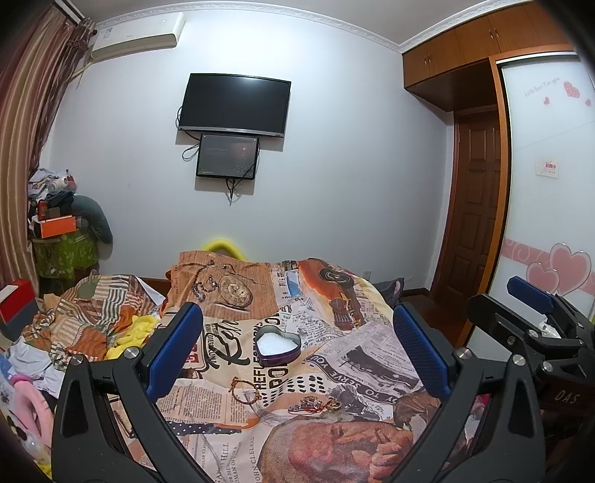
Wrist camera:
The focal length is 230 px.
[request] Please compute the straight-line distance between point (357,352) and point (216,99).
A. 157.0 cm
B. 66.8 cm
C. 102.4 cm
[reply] A
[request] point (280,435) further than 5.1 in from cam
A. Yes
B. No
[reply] A
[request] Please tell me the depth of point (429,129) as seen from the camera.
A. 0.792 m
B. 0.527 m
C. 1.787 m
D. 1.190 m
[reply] C
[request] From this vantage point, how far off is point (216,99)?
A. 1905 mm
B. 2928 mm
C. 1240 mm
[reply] C
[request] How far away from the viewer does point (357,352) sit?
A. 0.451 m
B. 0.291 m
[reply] A
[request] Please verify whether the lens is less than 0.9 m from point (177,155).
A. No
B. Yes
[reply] A
